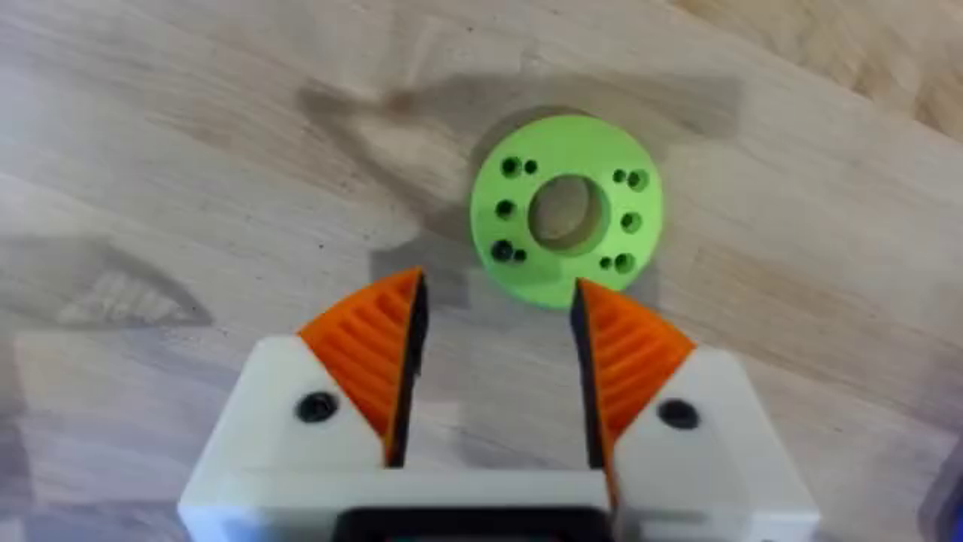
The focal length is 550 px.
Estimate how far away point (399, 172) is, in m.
0.262
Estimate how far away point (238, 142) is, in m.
0.255
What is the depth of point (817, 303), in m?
0.289
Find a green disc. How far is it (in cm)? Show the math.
Location: (569, 145)
Edges: (474, 239), (658, 178)
Span in pixels = √((658 - 474)² + (239 - 178)²) = 194 px
Real span ≈ 8.8 cm
Depth = focal length · real span / span in pixels = 550 · 8.8 / 194 = 24.9 cm
